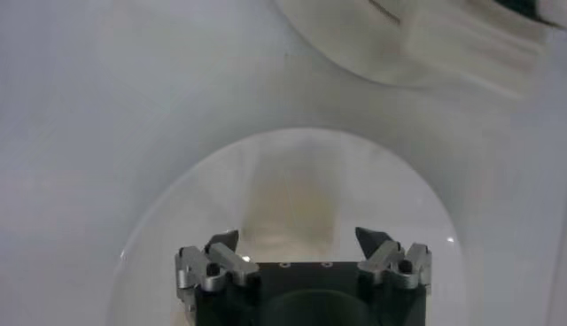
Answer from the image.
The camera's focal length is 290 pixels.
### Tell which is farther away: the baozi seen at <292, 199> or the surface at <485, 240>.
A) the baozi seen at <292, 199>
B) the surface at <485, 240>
B)

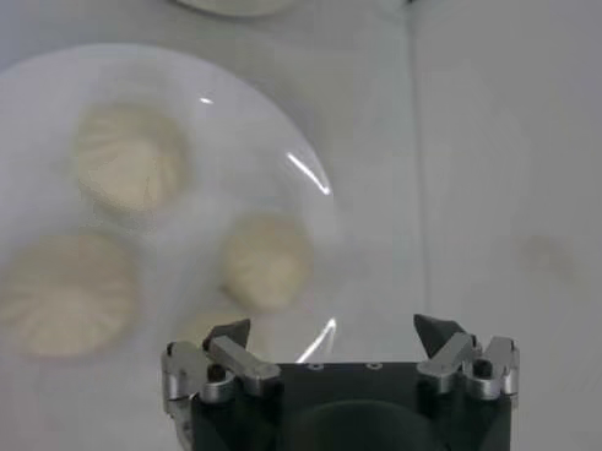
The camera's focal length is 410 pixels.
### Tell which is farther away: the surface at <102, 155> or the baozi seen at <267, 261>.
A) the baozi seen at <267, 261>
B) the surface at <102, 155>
A)

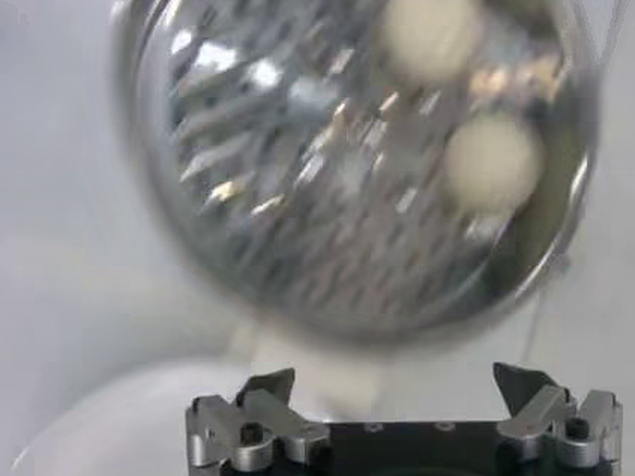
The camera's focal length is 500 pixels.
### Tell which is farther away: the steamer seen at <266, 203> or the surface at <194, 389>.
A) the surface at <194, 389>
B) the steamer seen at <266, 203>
A)

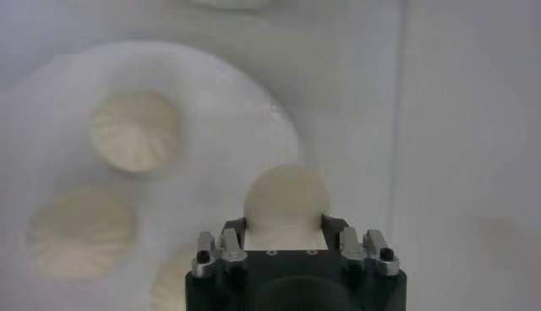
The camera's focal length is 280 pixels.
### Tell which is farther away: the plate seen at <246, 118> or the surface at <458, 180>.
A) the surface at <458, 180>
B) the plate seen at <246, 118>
A)

